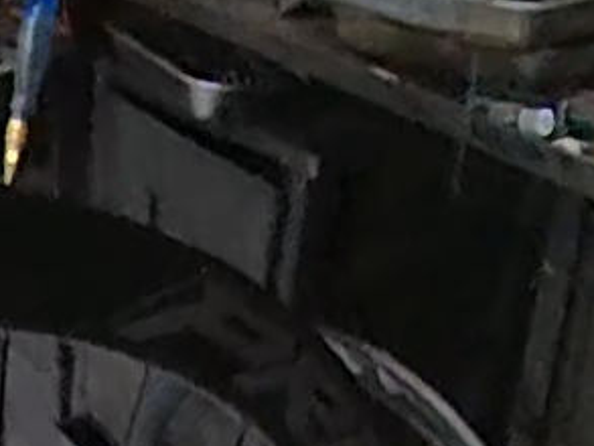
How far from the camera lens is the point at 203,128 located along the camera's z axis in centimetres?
112.7

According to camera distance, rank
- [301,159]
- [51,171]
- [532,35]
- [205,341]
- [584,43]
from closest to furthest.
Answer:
[205,341], [532,35], [584,43], [301,159], [51,171]

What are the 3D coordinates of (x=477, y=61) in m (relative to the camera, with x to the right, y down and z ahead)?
(0.141, -0.126, 0.914)

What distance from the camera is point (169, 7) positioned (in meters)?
1.121

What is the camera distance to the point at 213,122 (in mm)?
1116

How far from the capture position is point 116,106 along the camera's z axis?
50.20 inches

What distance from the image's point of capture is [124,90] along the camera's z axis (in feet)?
4.101

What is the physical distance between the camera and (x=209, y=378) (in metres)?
0.360

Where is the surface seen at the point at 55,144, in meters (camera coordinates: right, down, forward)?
(-0.268, -0.087, 1.287)

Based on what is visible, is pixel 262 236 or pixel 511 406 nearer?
pixel 511 406

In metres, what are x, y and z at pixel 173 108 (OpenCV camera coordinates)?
(-0.122, -0.113, 1.151)

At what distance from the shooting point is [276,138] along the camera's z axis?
3.570 feet

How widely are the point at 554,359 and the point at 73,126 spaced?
0.622 meters

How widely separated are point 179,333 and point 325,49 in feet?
2.503

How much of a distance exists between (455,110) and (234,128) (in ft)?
0.882

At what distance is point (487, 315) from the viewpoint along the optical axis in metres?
0.957

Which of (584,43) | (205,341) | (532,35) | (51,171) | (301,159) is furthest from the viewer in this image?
(51,171)

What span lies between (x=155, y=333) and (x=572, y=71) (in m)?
0.709

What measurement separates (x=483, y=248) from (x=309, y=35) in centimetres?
28.6

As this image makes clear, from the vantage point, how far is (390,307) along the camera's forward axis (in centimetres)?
105.1

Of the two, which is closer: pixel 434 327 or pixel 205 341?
pixel 205 341

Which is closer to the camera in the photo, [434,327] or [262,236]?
[434,327]
